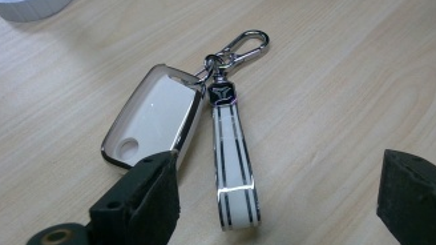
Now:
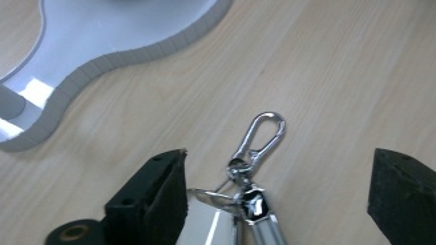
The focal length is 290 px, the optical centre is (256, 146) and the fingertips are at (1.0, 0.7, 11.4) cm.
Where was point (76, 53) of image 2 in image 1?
out of view
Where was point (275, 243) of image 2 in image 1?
[231, 124]
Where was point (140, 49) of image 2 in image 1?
out of view
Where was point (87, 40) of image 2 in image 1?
out of view
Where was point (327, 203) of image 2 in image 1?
[292, 110]
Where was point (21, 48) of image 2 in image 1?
out of view
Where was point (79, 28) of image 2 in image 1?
out of view
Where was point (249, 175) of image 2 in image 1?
[225, 73]
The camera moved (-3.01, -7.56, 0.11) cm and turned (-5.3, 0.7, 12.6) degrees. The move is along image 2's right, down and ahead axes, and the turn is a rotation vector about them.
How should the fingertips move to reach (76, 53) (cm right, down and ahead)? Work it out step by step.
Same point in image 1: out of view, so can't triangulate
Depth ≈ 22.0 cm
Right of the camera ≈ -13.9 cm
Down from the camera ≈ -7.1 cm
From the fingertips = (right, down, depth) − fingertips = (-13.9, -7.1, 22.0) − (1.0, 0.7, 11.4) = (-14.9, -7.8, 10.6) cm
Between the fingers? no
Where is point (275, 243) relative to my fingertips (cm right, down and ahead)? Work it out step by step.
Same point in image 1: (231, 124)
Lens distortion: small
Without the rotation = (231, 124) rotated by (5.3, -0.7, -12.6) degrees = (220, 103)
Shift in y = 103 − 243 = -140 px
Pixels from centre = 103 − 146 = -43 px
Depth = (focal length × move down − pixels from centre × move ahead) / shift = (290 × (-7.56) − (-43) × 0.11) / (-140) = (-2192.4 − (-4.73)) / (-140) = -2187.67 / (-140) = 15.6 cm
Right of the camera = (x − centre x) × depth / focal length = (275 − 256) × 15.6 / 290 = 1.0 cm
Down from the camera = (y − centre y) × depth / focal length = (243 − 146) × 15.6 / 290 = 5.2 cm
From the fingertips = (right, down, depth) − fingertips = (1.0, 5.2, 15.6) − (1.0, 0.7, 11.4) = (0.0, 4.5, 4.2) cm
Between the fingers? no
